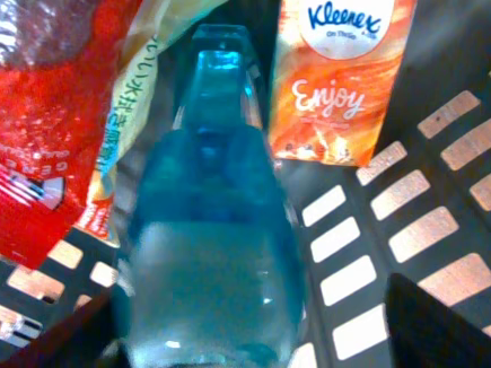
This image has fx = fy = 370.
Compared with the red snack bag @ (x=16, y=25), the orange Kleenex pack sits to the right in the photo.
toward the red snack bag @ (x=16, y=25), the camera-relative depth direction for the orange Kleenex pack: closer
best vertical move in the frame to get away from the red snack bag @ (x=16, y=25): down
